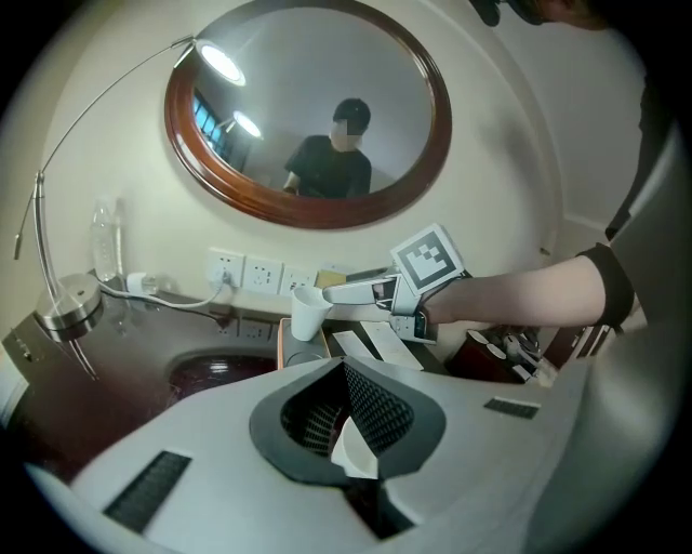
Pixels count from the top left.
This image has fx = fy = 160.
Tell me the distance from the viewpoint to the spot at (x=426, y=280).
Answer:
Measured from the camera, the spot at (x=426, y=280) is 17.7 cm away.
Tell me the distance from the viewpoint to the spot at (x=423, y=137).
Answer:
Measured from the camera, the spot at (x=423, y=137) is 37.2 cm away.
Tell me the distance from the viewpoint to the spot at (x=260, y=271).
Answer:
Measured from the camera, the spot at (x=260, y=271) is 38.2 cm away.
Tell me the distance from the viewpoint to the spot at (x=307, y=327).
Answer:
Measured from the camera, the spot at (x=307, y=327) is 29.7 cm away.
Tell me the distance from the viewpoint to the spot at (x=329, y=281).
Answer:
Measured from the camera, the spot at (x=329, y=281) is 46.0 cm away.
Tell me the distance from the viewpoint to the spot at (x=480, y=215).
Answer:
Measured from the camera, the spot at (x=480, y=215) is 55.8 cm away.
